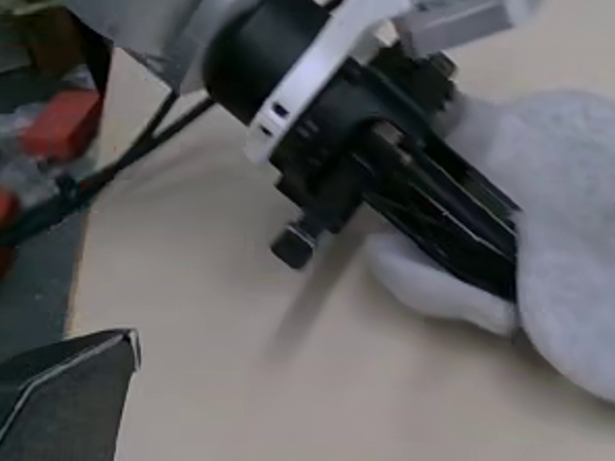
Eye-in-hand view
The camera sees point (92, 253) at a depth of 34.6 centimeters.
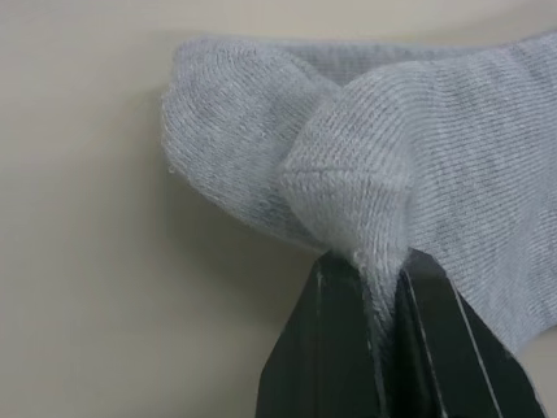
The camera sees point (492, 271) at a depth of 11.2 centimeters.
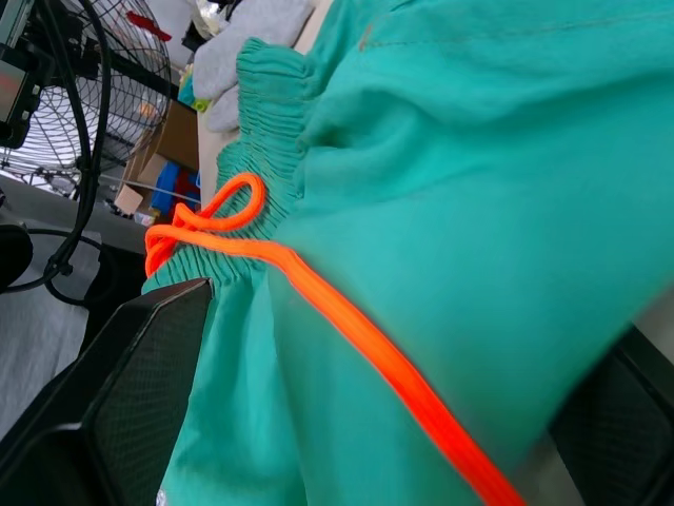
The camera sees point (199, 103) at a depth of 40.9 centimeters.
